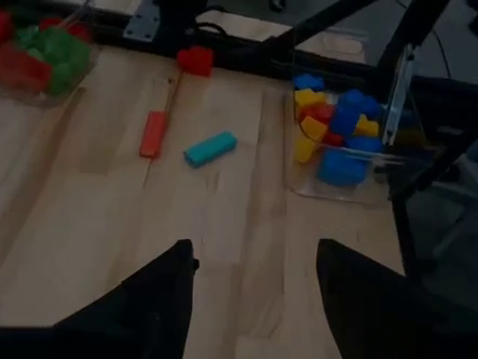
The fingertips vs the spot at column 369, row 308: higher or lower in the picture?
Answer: In the picture, the fingertips appear higher than the spot at column 369, row 308.
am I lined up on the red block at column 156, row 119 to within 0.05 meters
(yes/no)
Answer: No
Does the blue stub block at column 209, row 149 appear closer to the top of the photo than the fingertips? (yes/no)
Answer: Yes.
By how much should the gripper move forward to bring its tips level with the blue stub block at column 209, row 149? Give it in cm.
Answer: The approach depth from the fingertips to the blue stub block at column 209, row 149 is about 36.8 centimeters.
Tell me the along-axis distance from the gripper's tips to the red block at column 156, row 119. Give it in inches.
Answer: Ignoring sideways offset, the red block at column 156, row 119 is ahead of the fingertips along the tool axis by 15.8 inches.
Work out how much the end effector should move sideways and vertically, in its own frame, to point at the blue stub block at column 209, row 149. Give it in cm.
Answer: The in-plane displacement from the gripper axis to the blue stub block at column 209, row 149 amounts to 3.6 centimeters left and 4.5 centimeters down.
